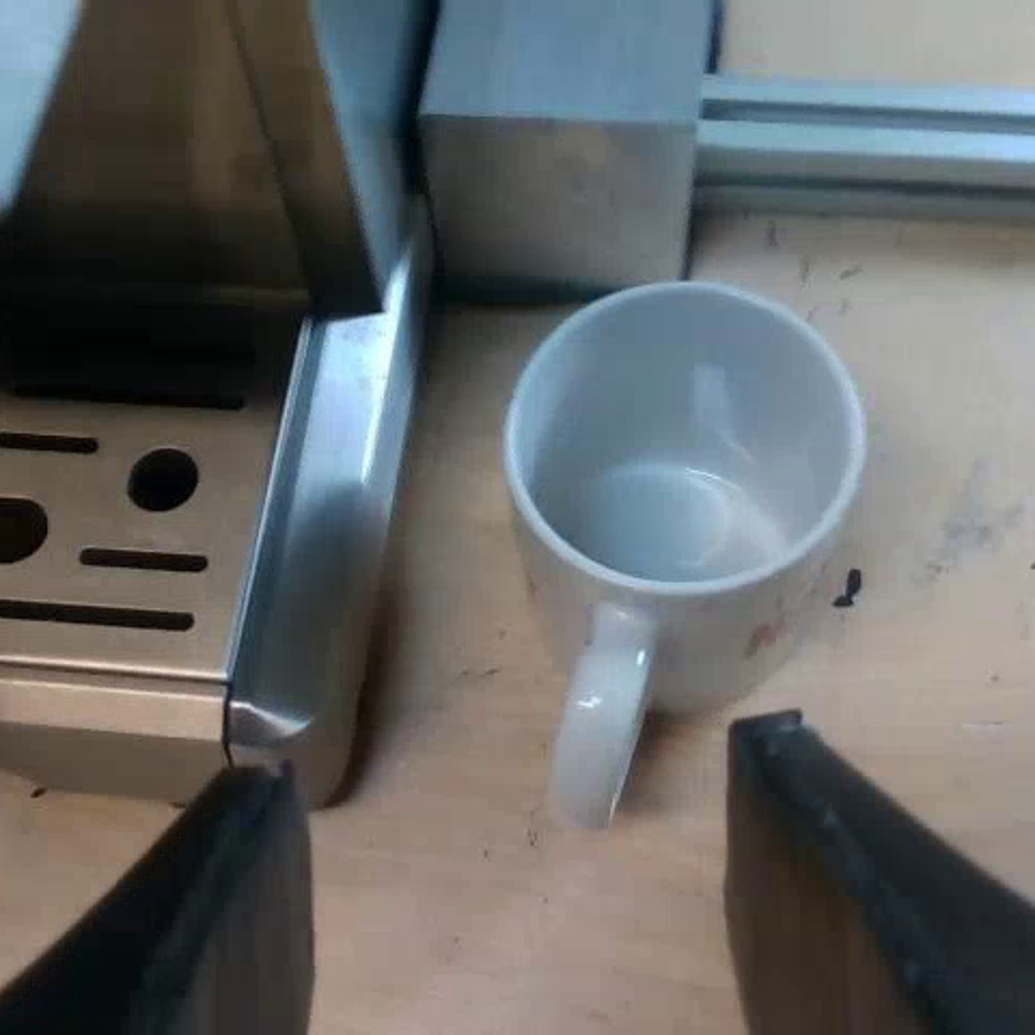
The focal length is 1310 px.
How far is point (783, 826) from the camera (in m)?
0.105
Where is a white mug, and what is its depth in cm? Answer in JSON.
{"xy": [686, 486], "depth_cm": 38.1}
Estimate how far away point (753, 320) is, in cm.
31.1
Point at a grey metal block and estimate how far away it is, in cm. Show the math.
Location: (559, 162)
Endpoints: (423, 146), (693, 146)
Size in pixels = 693 − 423 = 270 px
Real size ≈ 7.4 cm
Distance from the camera = focal length × real size / size in pixels = 1310 × 7.4 / 270 = 35.9 cm
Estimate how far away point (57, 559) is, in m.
0.339
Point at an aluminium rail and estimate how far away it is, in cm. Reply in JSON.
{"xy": [926, 139], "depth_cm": 39.9}
